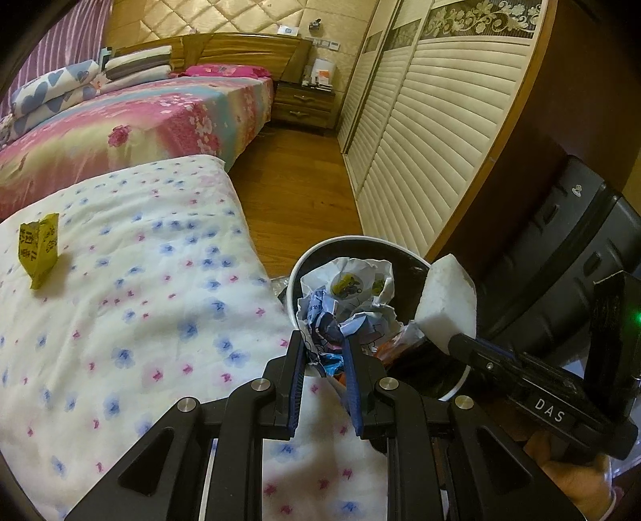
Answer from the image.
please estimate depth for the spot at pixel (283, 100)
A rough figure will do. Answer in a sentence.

The distance from the camera to the spot at pixel (283, 100) is 172 centimetres.

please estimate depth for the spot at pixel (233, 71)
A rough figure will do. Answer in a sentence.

The distance from the camera to the spot at pixel (233, 71) is 128 centimetres.

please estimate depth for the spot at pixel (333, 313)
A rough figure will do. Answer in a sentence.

The distance from the camera to the spot at pixel (333, 313) is 12 centimetres.

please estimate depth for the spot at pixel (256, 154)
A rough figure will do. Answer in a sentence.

The distance from the camera to the spot at pixel (256, 154) is 144 centimetres.

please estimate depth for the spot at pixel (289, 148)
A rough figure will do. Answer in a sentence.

The distance from the camera to the spot at pixel (289, 148) is 161 centimetres.

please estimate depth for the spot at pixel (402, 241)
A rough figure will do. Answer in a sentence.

The distance from the camera to the spot at pixel (402, 241) is 84 centimetres.

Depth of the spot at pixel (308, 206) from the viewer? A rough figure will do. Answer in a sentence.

Seen from the camera, the spot at pixel (308, 206) lies at a depth of 117 centimetres.

